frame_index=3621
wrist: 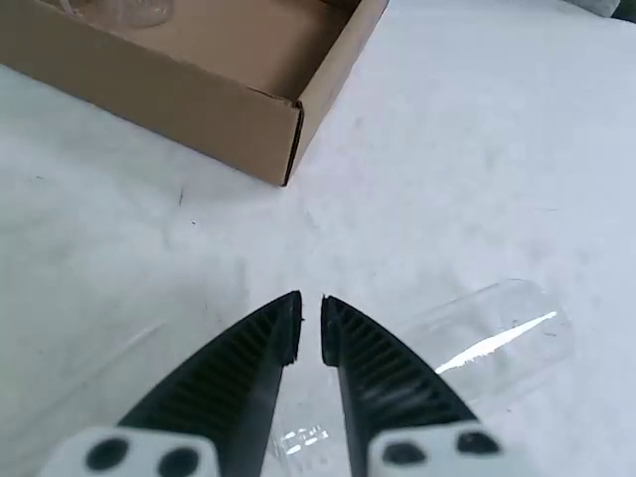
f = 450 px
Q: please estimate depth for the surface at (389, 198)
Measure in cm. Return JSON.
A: {"value_cm": 23.4}
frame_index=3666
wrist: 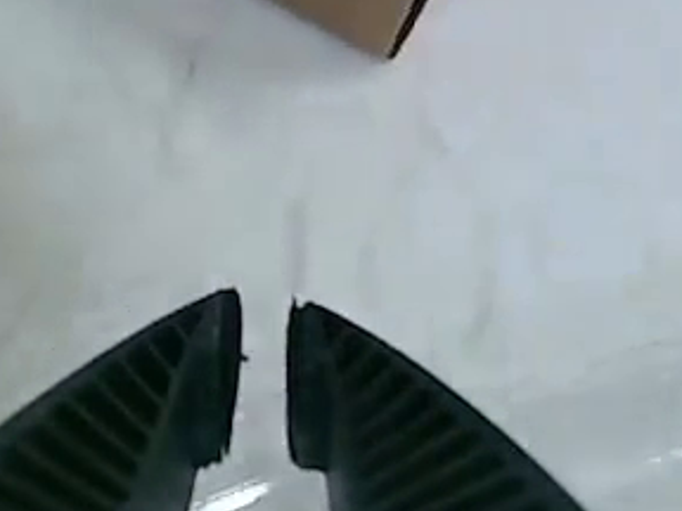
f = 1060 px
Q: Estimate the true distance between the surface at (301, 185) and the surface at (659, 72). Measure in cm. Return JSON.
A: {"value_cm": 9.6}
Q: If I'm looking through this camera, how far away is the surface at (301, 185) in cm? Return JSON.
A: {"value_cm": 23.4}
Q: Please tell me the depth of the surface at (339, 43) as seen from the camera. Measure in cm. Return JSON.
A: {"value_cm": 24.6}
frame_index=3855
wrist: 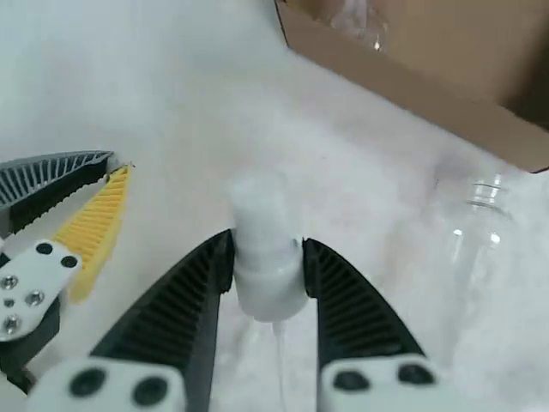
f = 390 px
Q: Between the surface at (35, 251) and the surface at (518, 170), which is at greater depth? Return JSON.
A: {"value": "surface at (518, 170)"}
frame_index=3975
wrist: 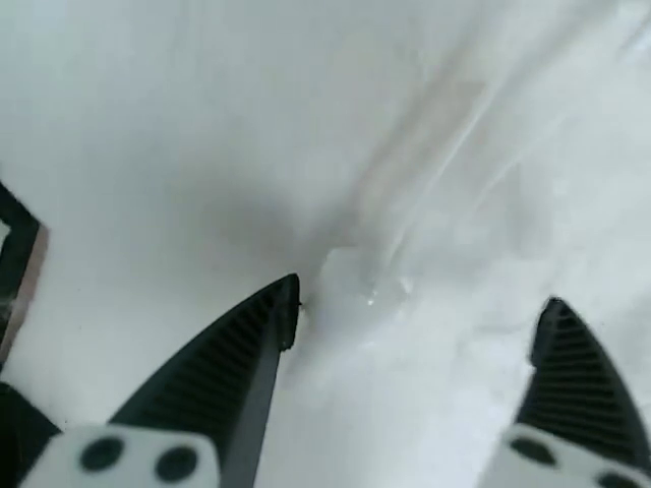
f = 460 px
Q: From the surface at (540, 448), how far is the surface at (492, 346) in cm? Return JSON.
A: {"value_cm": 7.0}
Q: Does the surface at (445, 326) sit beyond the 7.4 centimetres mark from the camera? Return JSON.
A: {"value": true}
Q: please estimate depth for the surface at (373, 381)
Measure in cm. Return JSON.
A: {"value_cm": 14.8}
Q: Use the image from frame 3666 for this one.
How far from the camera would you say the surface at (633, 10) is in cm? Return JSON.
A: {"value_cm": 26.7}
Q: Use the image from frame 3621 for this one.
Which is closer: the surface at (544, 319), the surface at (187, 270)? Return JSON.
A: {"value": "surface at (187, 270)"}
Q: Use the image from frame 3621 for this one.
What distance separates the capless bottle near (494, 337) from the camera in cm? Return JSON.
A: {"value_cm": 20.9}
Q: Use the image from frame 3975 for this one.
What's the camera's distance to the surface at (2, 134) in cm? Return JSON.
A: {"value_cm": 12.6}
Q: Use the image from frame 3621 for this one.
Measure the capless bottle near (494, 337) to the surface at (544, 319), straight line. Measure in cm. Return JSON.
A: {"value_cm": 3.3}
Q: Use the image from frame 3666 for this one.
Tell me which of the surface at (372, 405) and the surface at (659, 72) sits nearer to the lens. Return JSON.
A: {"value": "surface at (372, 405)"}
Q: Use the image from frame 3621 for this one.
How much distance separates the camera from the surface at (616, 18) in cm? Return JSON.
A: {"value_cm": 41.2}
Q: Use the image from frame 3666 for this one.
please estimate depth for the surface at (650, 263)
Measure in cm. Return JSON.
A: {"value_cm": 24.7}
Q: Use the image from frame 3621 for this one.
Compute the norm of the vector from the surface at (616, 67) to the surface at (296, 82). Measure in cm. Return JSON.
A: {"value_cm": 28.7}
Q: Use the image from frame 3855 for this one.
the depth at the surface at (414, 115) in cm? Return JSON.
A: {"value_cm": 22.6}
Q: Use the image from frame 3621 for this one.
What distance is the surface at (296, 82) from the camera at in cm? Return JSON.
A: {"value_cm": 25.6}
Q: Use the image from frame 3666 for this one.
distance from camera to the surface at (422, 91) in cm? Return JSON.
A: {"value_cm": 24.7}
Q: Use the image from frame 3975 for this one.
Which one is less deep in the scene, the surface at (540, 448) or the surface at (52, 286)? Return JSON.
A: {"value": "surface at (540, 448)"}
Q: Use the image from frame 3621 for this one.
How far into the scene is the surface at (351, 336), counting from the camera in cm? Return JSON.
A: {"value_cm": 11.5}
